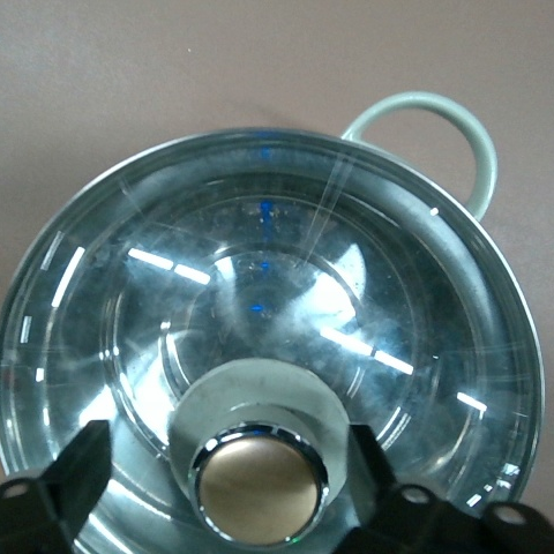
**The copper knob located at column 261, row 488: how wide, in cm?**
3.7

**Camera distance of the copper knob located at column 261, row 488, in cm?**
13.4

